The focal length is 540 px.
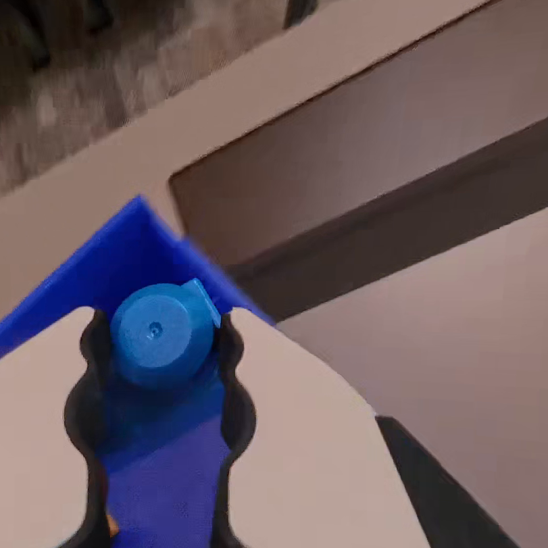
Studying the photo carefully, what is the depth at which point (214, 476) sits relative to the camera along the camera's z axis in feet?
0.939

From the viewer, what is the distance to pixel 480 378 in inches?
11.23

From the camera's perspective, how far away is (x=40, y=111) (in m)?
1.546

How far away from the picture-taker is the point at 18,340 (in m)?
0.246

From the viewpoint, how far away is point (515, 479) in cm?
26.3

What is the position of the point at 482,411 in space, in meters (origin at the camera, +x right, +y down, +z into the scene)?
(0.095, 0.069, 0.279)

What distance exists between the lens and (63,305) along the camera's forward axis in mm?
253

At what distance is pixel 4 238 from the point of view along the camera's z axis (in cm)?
40.2

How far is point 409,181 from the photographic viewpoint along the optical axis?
1.121ft

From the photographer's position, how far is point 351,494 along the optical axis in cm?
7.8
